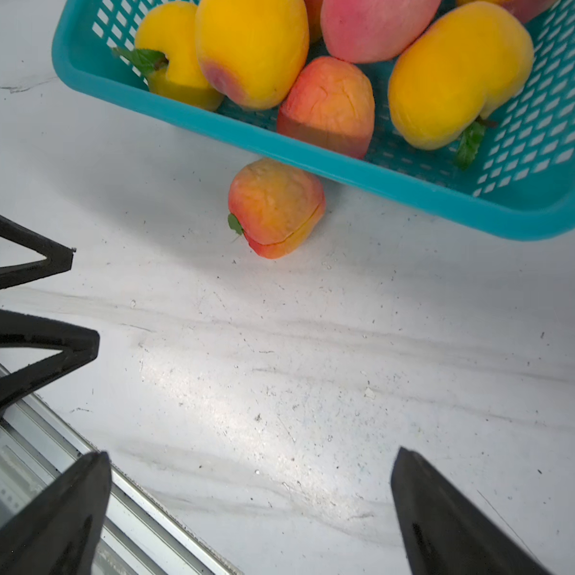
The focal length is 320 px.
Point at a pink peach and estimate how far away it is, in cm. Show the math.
Location: (327, 106)
Opposite edges: (291, 90), (374, 118)
Size in the image = √((374 − 291)² + (118 − 90)²) = 88 px
Actual size ≈ 6.2 cm
Depth = focal length × actual size / size in the image = 320 × 6.2 / 88 = 22.5 cm
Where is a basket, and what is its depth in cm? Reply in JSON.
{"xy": [538, 180], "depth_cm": 17.9}
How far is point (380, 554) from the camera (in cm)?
24.8
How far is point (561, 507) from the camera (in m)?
0.22
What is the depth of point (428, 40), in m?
0.21
